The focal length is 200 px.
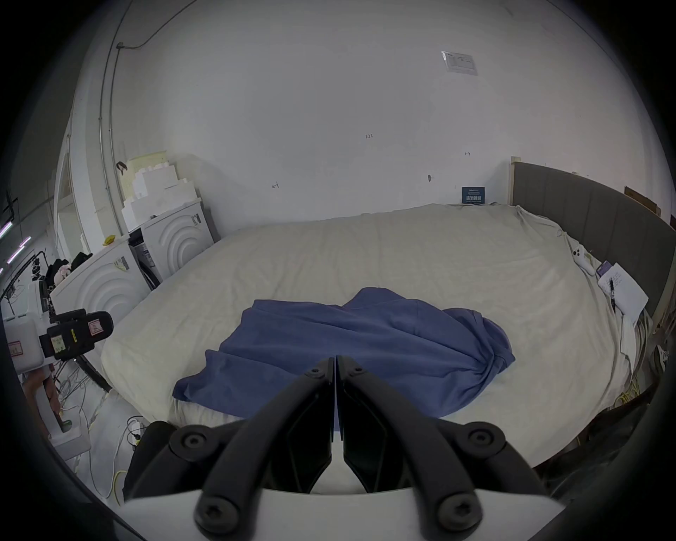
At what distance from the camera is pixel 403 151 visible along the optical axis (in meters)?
1.01

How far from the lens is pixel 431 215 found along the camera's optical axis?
93.2cm

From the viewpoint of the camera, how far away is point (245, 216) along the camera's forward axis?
135.6 centimetres

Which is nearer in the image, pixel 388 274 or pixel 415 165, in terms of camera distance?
pixel 388 274

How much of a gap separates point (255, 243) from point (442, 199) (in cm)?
114.6

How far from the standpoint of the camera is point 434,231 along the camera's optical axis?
754mm

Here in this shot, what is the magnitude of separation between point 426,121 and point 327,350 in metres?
1.27

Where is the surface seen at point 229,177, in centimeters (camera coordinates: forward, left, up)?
(121.5, 79.3, 67.7)

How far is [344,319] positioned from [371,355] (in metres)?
0.12

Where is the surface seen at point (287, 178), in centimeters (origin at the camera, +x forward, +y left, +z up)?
(118.3, 32.9, 60.1)

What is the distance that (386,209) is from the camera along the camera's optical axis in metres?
1.20

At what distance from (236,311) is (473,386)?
0.57 m

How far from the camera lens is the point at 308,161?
111.5cm

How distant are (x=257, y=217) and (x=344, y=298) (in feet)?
3.74

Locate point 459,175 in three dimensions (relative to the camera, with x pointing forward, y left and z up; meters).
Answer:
(1.014, -0.757, 0.599)

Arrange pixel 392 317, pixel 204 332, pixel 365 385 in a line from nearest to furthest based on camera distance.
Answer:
pixel 365 385 → pixel 392 317 → pixel 204 332

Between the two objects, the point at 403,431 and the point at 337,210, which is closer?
the point at 403,431

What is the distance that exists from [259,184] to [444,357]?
1.39 m

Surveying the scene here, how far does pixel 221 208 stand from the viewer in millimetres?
1348

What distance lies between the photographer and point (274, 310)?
481 mm

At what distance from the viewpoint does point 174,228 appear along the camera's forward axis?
0.97m

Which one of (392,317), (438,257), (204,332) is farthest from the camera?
(438,257)

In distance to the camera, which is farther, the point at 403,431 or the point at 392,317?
the point at 392,317
